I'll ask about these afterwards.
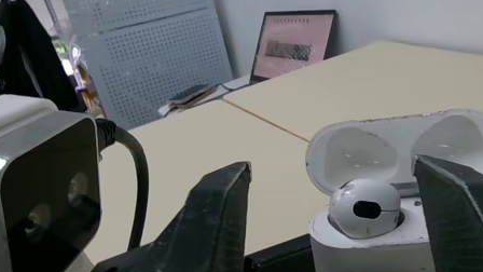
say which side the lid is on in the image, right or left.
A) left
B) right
B)
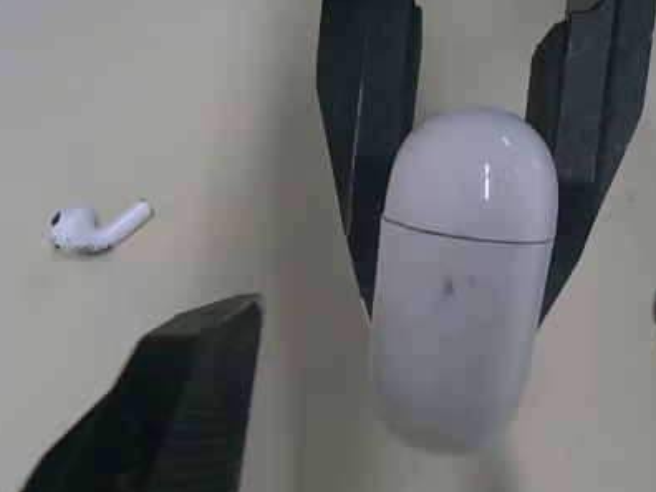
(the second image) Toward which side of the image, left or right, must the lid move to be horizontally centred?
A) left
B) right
A)
